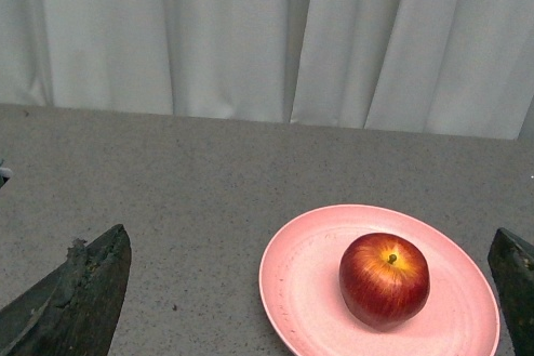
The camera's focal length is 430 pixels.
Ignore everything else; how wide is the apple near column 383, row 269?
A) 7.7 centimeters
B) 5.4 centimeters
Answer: A
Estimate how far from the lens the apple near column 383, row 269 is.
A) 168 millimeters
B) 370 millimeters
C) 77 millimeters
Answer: B
